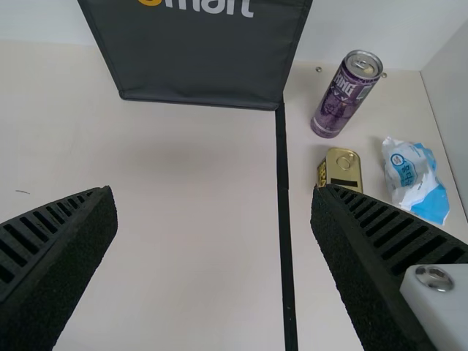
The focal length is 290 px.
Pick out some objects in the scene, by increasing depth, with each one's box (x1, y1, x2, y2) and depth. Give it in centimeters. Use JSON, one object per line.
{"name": "purple drink can", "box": [311, 50, 383, 138], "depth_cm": 39.1}
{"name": "blue and white packet", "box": [382, 137, 450, 224], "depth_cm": 42.4}
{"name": "black fabric bag", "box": [78, 0, 312, 110], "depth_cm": 43.2}
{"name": "gold tin can", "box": [317, 148, 363, 193], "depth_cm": 44.9}

